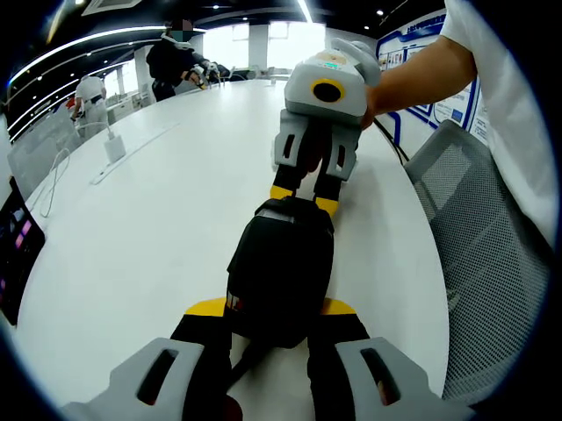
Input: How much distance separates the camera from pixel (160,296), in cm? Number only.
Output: 12.7
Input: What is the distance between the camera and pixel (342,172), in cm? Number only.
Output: 16.9
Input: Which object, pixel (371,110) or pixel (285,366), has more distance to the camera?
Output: pixel (371,110)
